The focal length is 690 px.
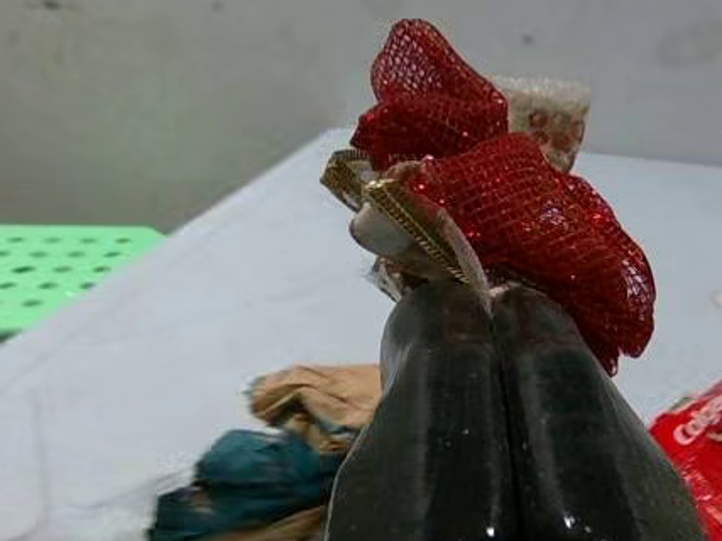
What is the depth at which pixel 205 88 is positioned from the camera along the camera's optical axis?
2.827 feet

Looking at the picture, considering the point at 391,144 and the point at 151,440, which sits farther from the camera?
the point at 151,440

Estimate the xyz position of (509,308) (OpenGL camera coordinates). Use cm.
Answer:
(2.1, -0.5, -9.4)

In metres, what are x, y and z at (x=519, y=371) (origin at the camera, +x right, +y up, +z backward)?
(0.017, -0.011, -0.073)

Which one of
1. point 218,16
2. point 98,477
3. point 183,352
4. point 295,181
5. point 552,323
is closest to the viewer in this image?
point 552,323

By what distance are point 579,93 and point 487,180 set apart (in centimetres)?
4.6

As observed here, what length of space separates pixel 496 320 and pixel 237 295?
1.021 ft

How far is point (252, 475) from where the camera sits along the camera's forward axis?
19.5cm

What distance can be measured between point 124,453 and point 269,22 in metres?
0.68

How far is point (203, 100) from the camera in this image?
86.7 cm

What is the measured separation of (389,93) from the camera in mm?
122

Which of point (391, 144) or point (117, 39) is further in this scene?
point (117, 39)

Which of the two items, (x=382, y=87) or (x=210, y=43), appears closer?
(x=382, y=87)

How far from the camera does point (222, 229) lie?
48.9cm

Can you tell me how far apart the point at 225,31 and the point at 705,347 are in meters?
0.68

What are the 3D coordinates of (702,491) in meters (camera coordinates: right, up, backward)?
(0.110, -0.071, -0.211)

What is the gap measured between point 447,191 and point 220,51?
804 millimetres

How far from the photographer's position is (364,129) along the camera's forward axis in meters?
0.12

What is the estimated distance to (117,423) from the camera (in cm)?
27.6

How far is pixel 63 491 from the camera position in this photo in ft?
0.79

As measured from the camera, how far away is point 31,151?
3.055 ft

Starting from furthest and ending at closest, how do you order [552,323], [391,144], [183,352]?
[183,352]
[391,144]
[552,323]

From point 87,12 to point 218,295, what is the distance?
628 mm
